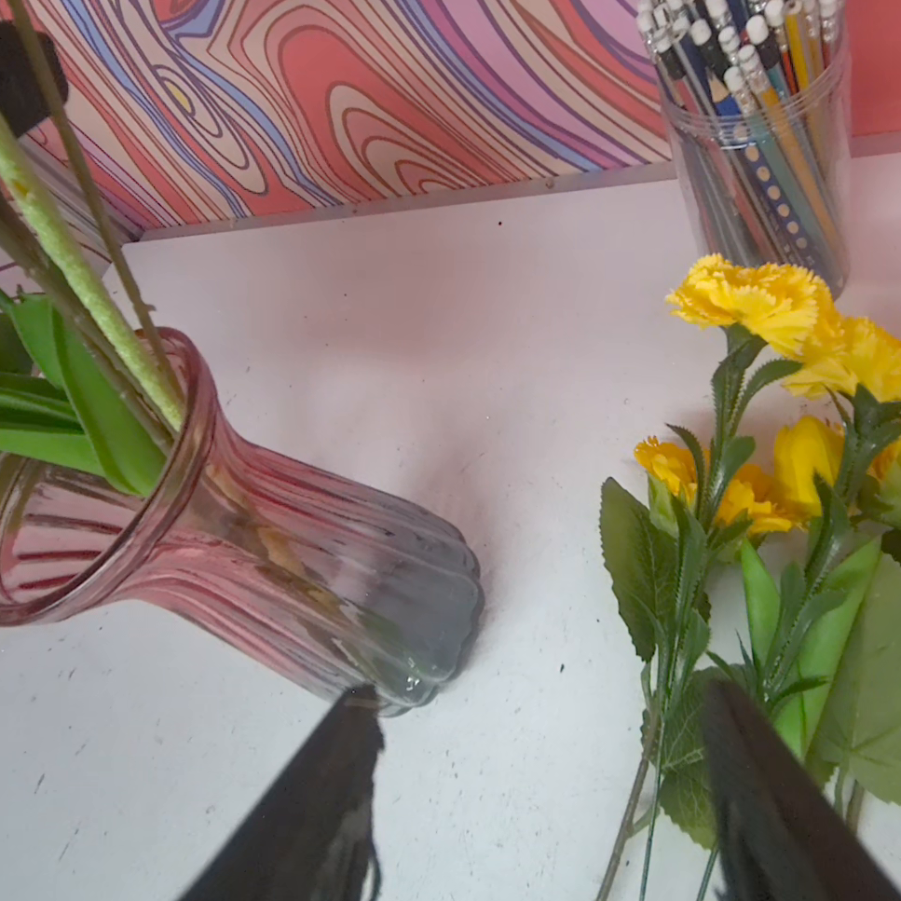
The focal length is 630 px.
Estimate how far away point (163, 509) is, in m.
0.20
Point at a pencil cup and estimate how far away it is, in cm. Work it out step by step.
Position in the image: (757, 161)
Edge pixels: (675, 166), (838, 169)
Size in the image = √((838 - 675)² + (169 - 166)²) = 163 px
True size ≈ 7.9 cm
Depth = focal length · true size / size in the image = 630 · 7.9 / 163 = 30.5 cm
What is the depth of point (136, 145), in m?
0.69
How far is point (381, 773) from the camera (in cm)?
34.0
